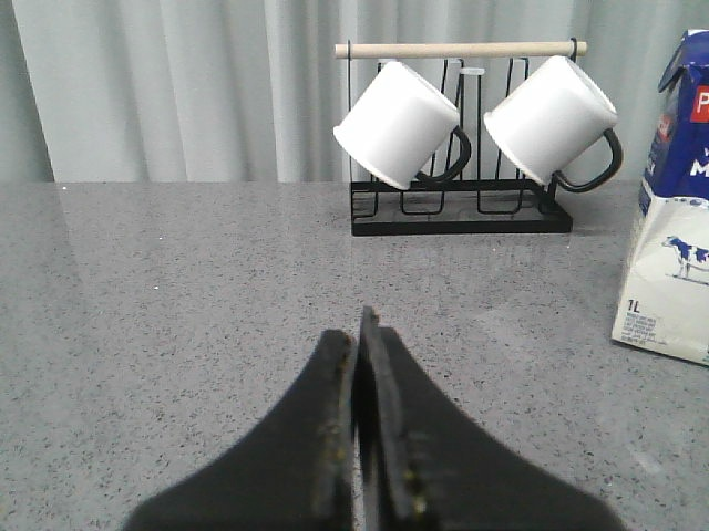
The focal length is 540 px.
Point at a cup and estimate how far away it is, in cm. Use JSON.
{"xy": [402, 116], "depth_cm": 48.0}
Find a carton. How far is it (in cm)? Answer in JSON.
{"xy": [663, 303], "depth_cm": 36.2}
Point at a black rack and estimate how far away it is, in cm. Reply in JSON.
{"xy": [499, 204], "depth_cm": 61.5}
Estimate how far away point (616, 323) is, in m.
0.385
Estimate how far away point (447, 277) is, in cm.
48.4
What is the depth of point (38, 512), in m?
0.271
